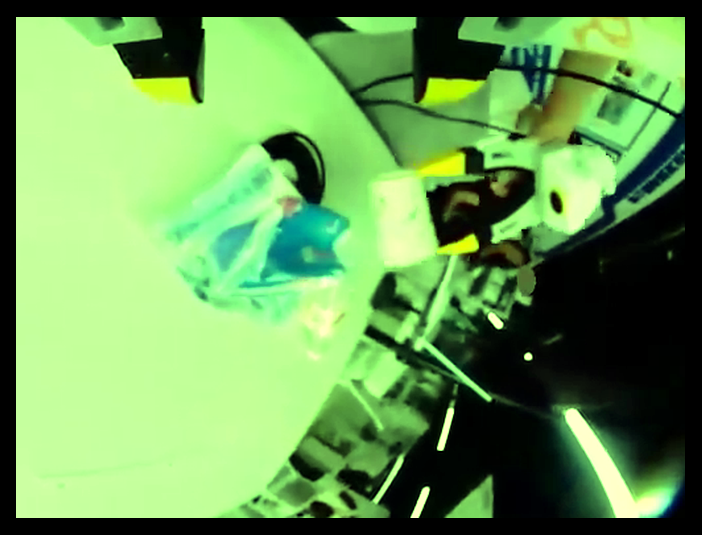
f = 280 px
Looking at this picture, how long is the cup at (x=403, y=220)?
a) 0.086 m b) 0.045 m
a) 0.086 m

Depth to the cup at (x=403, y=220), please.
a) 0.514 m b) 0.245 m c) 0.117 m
b) 0.245 m

